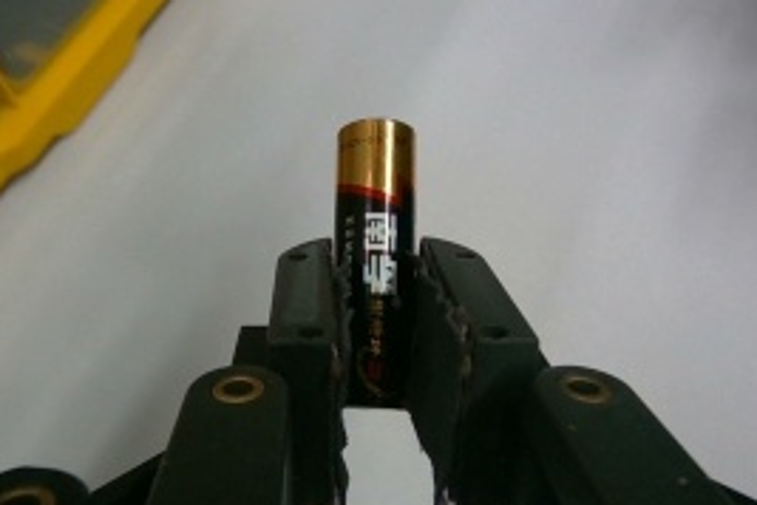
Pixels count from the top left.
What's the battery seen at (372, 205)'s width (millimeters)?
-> 11 mm.
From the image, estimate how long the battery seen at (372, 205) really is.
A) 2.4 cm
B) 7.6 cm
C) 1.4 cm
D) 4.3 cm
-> D
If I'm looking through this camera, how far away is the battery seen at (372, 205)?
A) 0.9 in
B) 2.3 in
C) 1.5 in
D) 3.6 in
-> D
